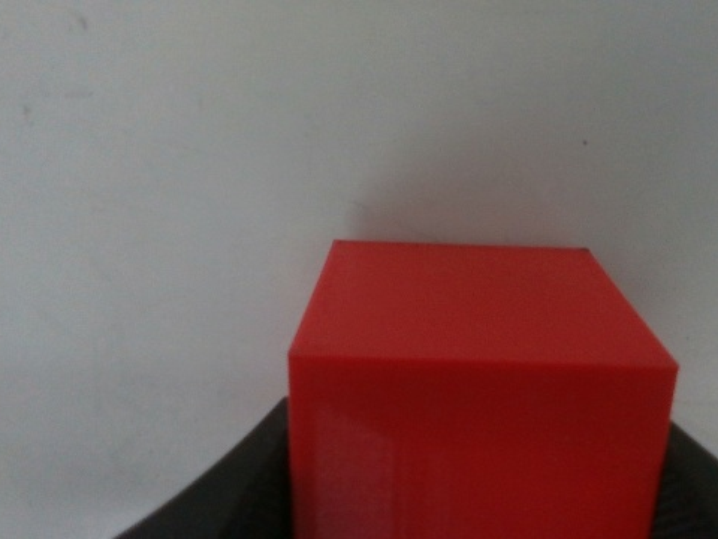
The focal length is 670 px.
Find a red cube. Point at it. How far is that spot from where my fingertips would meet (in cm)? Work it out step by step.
Where the fingertips would meet: pixel (455, 455), depth ≈ 11.9 cm
Red cube: pixel (485, 367), depth ≈ 8.1 cm
Ahead = object depth - fingertip depth = 8.1 - 11.9 = -3.8 cm
Right of the fingertips ≈ 0.1 cm
Down from the fingertips ≈ -2.1 cm
Straight-line distance = √(ahead² + right² + down²) = √((-3.8)² + 0.1² + (-2.1)²) = 4.3 cm
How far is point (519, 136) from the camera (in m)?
0.127
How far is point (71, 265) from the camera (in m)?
0.131
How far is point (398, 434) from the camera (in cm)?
8.3
